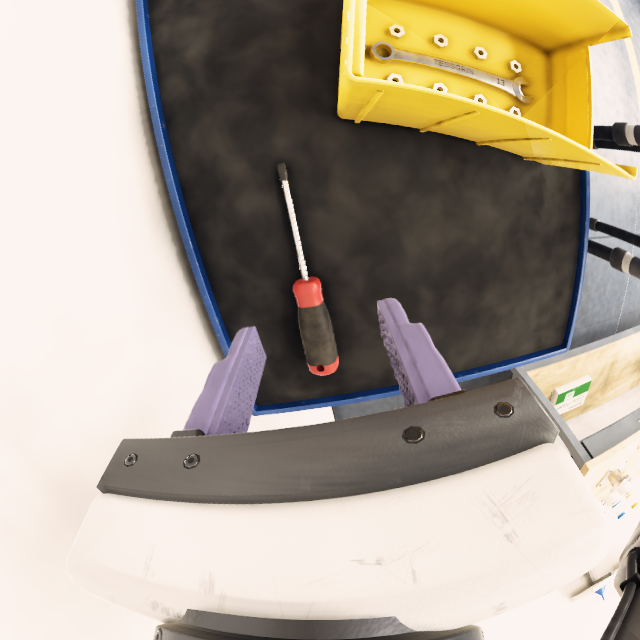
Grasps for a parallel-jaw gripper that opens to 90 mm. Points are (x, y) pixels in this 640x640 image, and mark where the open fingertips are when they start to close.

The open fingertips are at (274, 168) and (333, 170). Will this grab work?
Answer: No

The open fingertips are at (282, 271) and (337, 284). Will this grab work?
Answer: Yes

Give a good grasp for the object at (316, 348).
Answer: [[281, 275], [329, 267]]

